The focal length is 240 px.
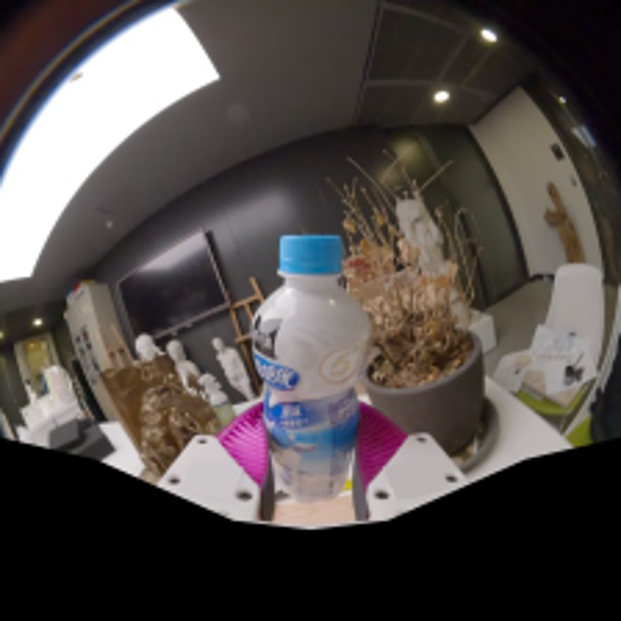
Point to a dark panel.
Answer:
(173, 286)

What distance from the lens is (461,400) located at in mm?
293

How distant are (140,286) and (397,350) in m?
3.110

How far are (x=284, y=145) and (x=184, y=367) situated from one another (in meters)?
2.766

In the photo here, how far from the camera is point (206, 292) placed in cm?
243.5

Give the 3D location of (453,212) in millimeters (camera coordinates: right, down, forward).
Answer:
(1793, -1233, 2509)

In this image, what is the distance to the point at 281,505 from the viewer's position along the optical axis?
1.202 feet

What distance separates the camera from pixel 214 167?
2.201m

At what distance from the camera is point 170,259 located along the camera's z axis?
240.0 centimetres

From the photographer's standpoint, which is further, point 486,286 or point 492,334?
point 486,286

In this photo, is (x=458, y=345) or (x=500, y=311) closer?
(x=458, y=345)

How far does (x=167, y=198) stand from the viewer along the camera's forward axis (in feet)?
7.535

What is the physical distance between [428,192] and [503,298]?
5.893 feet

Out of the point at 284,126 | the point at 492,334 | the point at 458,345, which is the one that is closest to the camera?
the point at 458,345

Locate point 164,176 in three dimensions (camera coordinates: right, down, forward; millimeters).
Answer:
(-1502, -1360, 1840)

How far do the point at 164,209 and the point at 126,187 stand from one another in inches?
33.81

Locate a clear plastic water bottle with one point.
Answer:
(309,367)

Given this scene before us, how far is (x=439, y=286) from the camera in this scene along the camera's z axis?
13.17 inches

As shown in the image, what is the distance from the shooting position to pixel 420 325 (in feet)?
1.179
